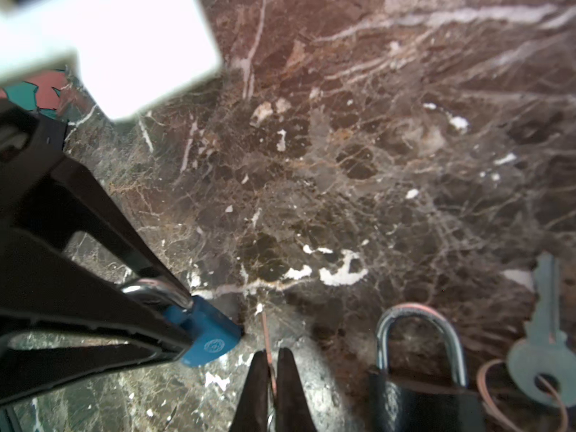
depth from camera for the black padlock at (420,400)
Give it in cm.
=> 7.7 cm.
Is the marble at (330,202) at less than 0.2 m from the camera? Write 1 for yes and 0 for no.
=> 1
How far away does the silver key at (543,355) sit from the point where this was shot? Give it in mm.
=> 76 mm.
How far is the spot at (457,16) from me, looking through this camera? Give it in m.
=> 0.105 m.
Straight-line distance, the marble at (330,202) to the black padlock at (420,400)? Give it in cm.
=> 7.6 cm.
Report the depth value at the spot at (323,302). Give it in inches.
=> 4.4 in.
